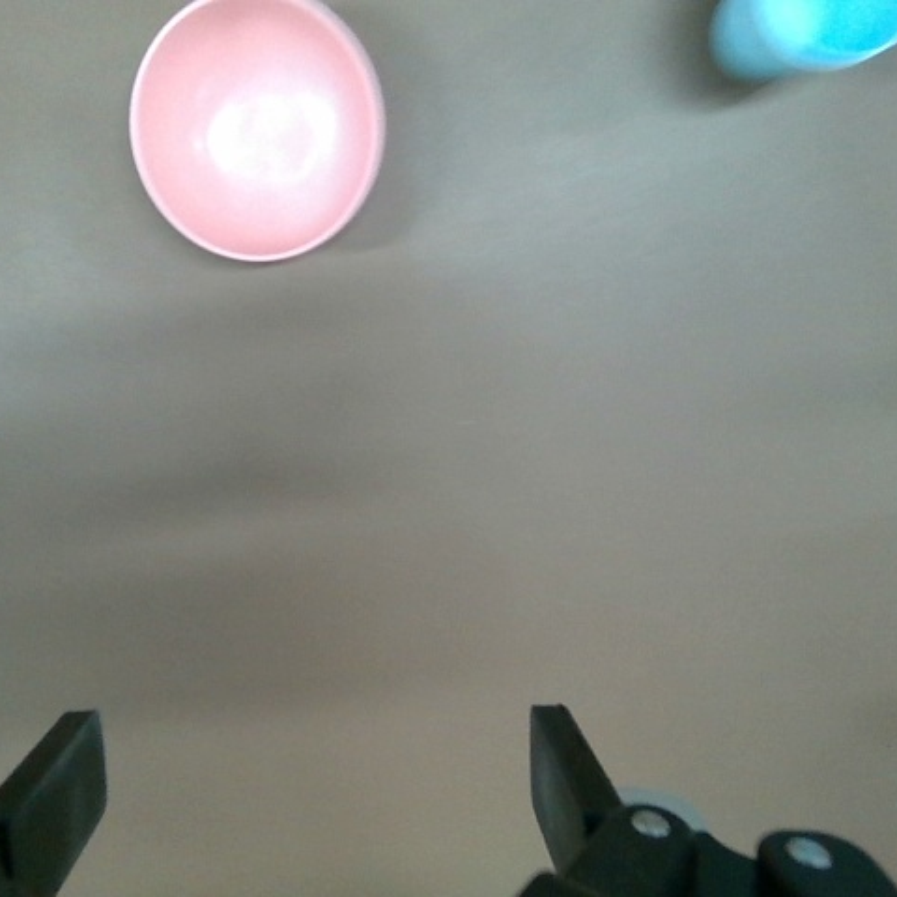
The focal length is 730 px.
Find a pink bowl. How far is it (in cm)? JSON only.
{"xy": [258, 107], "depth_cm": 42.2}
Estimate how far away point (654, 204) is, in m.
0.429
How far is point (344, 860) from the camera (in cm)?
59.1
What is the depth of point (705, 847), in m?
0.101
